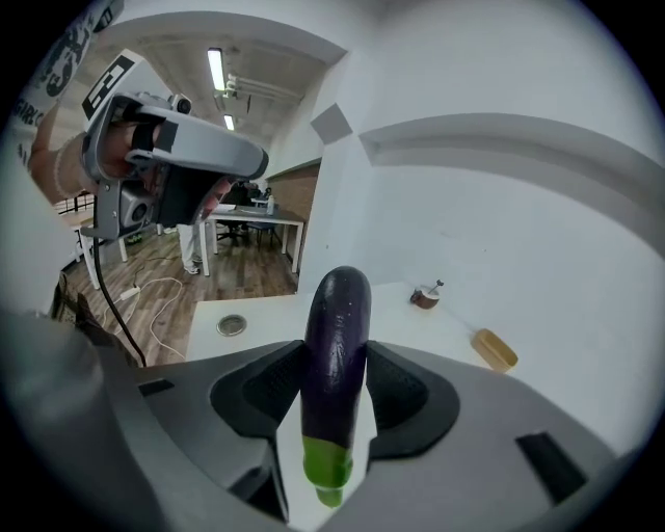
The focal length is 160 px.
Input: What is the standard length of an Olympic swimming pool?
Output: 50 metres
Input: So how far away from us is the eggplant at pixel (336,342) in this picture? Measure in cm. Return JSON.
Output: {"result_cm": 9.6}
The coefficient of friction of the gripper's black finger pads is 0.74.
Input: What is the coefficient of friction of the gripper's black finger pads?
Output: The coefficient of friction of the black finger pads is 0.74.
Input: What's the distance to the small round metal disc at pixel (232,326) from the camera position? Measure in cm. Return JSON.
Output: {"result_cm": 30.6}
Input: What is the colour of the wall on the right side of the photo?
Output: White
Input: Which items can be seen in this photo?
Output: The photo shows an eggplant held in a gripper, a second handheld device, white tables, a round metallic disc, a small brown container and a tan tray-like object.
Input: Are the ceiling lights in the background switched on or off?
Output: The ceiling lights are switched on.
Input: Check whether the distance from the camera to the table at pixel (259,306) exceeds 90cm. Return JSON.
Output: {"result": false}
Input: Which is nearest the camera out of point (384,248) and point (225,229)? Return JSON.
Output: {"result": "point (384,248)"}
